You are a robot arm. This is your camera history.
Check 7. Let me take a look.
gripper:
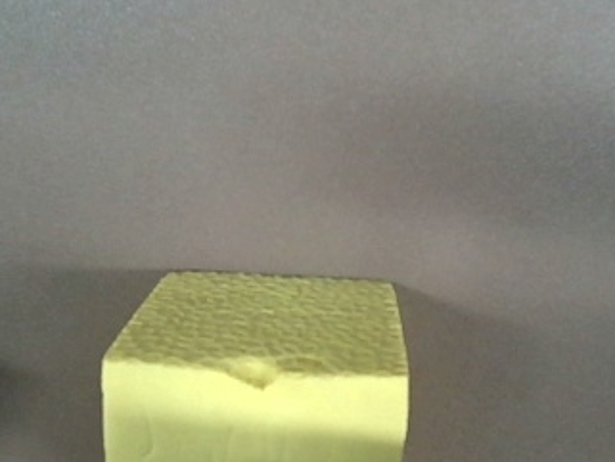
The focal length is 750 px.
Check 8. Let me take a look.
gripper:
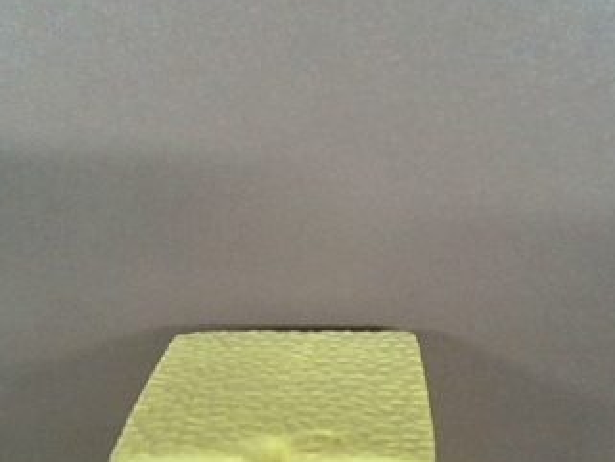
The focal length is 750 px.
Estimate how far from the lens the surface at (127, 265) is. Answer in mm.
191 mm
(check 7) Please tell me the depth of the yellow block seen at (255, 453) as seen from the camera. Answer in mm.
142 mm
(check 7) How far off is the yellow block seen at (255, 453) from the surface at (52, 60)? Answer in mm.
107 mm
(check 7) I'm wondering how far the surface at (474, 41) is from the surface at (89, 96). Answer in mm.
94 mm
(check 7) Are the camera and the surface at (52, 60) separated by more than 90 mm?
yes
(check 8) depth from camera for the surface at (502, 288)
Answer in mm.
185 mm
